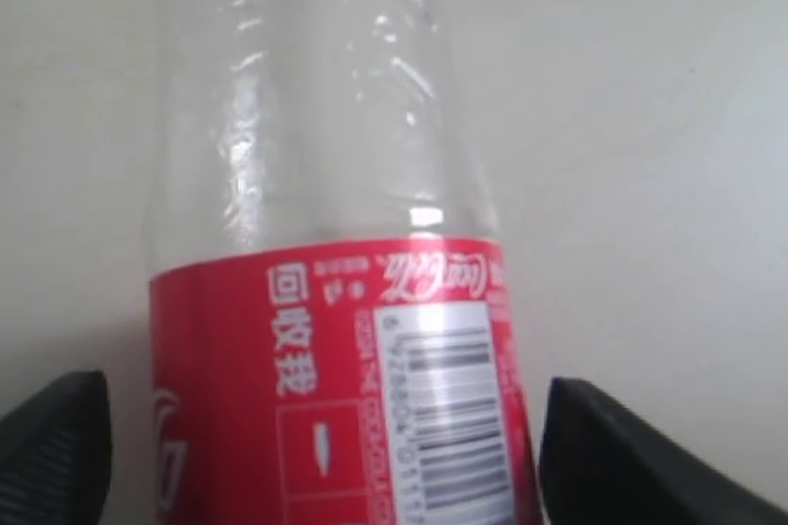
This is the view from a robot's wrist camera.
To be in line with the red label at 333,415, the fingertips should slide 0.1 cm left.
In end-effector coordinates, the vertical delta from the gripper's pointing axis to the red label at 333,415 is 1.7 cm up.
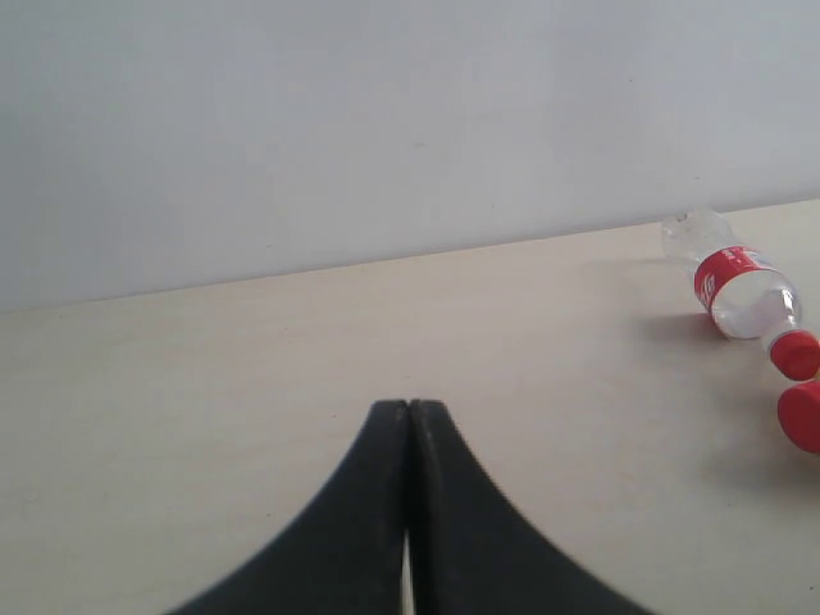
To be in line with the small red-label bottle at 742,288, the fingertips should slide 25.2 cm right.
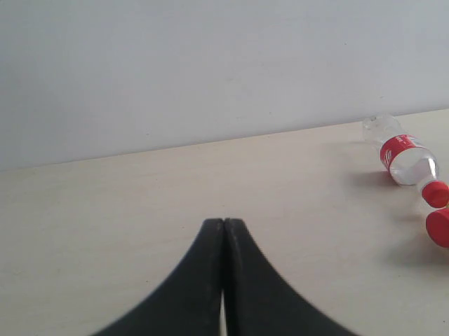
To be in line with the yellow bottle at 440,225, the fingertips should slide 23.2 cm right.
